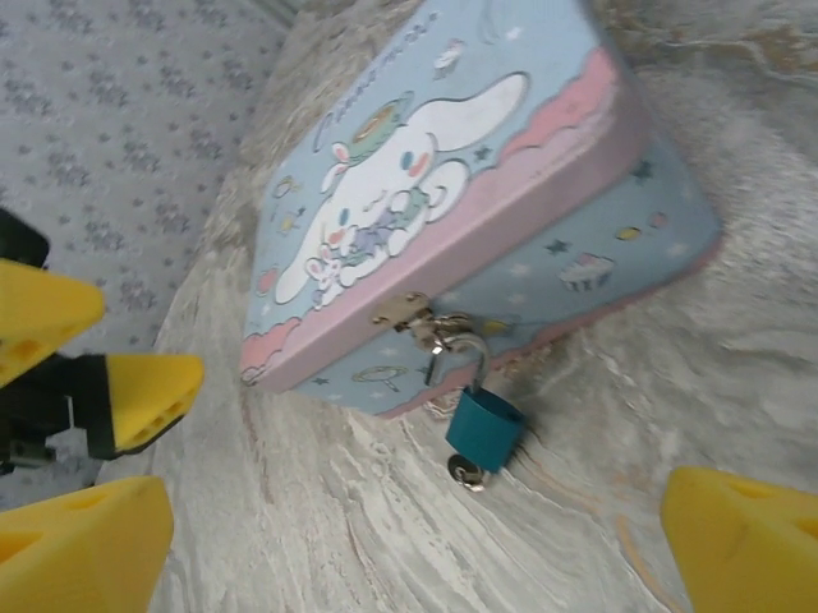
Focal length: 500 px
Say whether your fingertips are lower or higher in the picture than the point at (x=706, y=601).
higher
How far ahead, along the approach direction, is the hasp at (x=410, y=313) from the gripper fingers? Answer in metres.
~0.076 metres
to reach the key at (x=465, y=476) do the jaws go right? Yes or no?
yes
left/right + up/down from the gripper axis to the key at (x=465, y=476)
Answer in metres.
right by 0.021 metres and down by 0.070 metres
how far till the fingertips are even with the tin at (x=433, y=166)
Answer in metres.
~0.089 metres
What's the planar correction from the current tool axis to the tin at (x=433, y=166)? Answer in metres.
right by 0.006 metres and up by 0.045 metres
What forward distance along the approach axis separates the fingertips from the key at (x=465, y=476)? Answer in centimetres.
~7.7 centimetres
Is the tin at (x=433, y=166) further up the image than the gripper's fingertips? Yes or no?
yes
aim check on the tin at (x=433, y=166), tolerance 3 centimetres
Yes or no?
no
